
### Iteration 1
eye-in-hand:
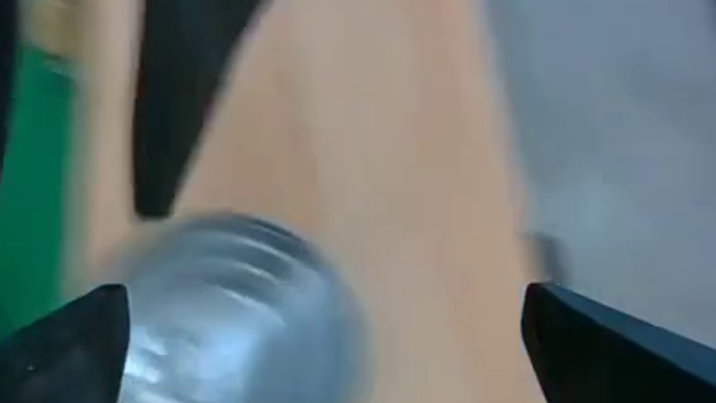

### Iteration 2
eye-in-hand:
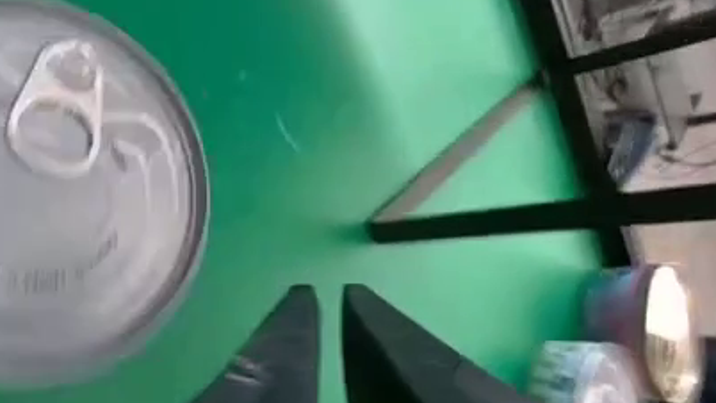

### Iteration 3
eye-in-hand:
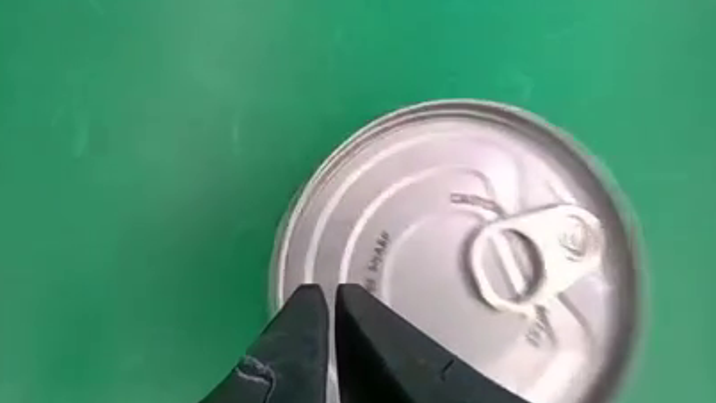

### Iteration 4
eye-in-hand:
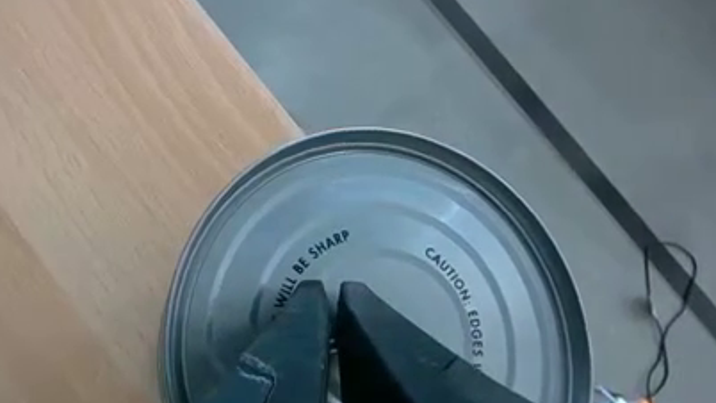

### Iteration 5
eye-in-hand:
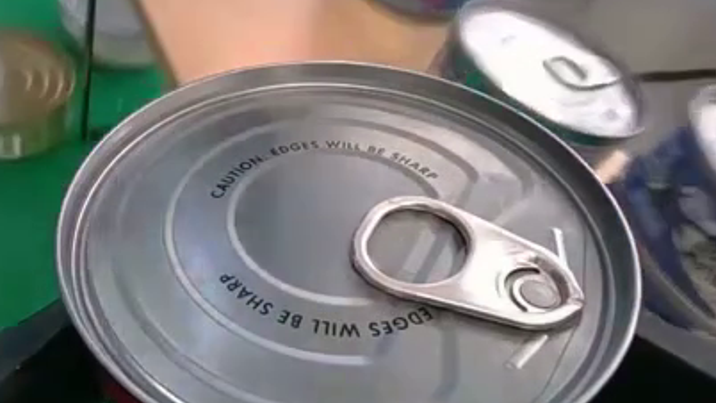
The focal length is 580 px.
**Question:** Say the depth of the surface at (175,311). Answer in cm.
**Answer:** 7.7 cm.

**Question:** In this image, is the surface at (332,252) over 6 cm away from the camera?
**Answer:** Yep.

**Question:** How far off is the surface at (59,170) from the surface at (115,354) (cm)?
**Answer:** 30.7 cm.

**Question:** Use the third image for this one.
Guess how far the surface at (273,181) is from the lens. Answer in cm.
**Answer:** 15.7 cm.

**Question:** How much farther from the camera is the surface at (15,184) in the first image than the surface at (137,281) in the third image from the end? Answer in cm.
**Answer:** 24.6 cm.

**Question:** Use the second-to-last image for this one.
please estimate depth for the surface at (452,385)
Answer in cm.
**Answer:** 6.7 cm.

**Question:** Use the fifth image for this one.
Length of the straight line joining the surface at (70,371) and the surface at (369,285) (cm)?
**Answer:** 4.6 cm.

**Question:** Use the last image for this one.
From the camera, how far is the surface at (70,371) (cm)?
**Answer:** 7.9 cm.

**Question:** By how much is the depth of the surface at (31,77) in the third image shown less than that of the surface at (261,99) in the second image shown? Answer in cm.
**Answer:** 7.0 cm.

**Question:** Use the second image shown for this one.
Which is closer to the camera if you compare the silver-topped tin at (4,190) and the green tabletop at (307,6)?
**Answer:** The silver-topped tin.

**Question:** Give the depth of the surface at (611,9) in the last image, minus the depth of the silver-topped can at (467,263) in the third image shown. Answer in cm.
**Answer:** 294.6 cm.

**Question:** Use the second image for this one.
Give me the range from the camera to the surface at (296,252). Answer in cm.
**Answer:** 21.6 cm.

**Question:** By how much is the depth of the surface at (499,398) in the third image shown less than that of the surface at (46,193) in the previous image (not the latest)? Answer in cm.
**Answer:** 8.5 cm.

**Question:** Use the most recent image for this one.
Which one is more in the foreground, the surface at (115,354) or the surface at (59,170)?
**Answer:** The surface at (115,354).

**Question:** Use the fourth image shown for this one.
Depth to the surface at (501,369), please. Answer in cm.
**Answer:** 12.0 cm.

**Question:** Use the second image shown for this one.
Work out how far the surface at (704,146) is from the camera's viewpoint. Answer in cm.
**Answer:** 341.9 cm.

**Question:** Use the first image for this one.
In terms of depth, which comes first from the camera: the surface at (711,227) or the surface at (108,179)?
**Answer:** The surface at (108,179).

